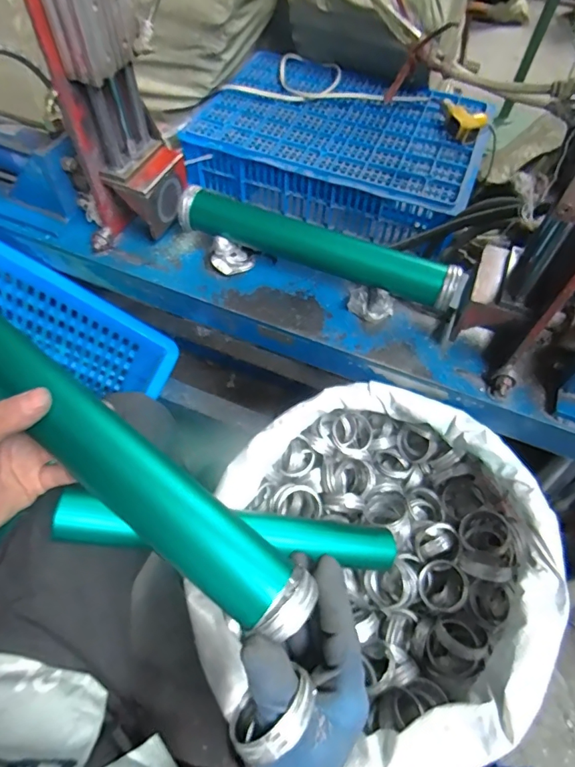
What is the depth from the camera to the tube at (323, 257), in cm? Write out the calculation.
Edge pixels: (179, 205), (461, 292)
True size parallel to the image plane ~ 37.2 cm
Size in the image = sqrt((461 - 179)**2 + (292 - 205)**2) = 295 px
Focal length ~ 460 px
Depth = focal length * true size / size in the image = 460 * 37.2 / 295 = 58.0 cm
